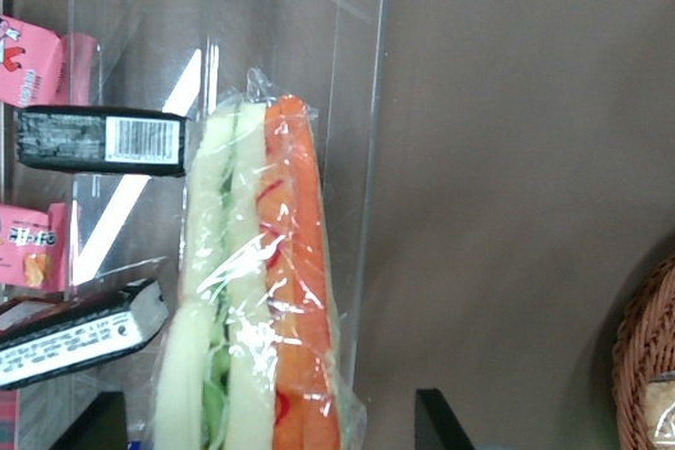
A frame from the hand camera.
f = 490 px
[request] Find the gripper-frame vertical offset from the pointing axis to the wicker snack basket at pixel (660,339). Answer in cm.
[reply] You'd move 4.9 centimeters down.
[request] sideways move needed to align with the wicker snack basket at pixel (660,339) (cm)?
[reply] Around 25.4 centimeters to the right.
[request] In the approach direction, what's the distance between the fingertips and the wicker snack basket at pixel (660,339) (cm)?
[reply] Still 18.0 centimeters.
